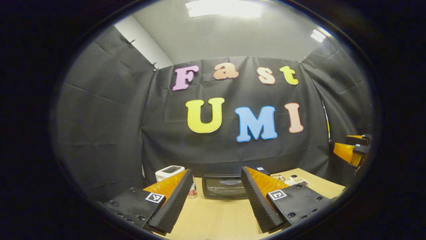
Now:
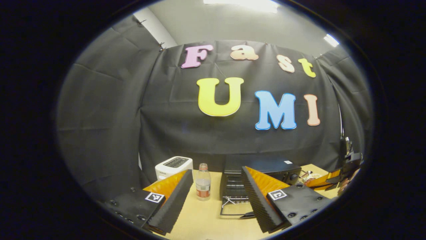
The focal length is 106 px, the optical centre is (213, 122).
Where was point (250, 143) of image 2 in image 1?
[233, 153]
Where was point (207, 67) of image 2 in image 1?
[194, 89]
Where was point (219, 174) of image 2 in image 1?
hidden
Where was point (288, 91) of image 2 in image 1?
[267, 103]
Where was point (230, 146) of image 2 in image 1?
[216, 157]
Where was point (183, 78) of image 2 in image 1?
[175, 100]
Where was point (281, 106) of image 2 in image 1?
[260, 119]
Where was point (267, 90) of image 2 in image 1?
[246, 105]
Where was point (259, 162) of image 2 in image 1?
[234, 169]
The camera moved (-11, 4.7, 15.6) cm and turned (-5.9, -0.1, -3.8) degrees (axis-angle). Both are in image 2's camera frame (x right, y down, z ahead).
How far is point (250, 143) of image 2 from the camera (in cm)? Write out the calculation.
Same point in image 1: (233, 153)
Lens distortion: too large to triangulate
Depth ≈ 70.2 cm
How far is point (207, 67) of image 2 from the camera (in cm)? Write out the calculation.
Same point in image 1: (194, 89)
Lens distortion: too large to triangulate
Depth ≈ 79.0 cm
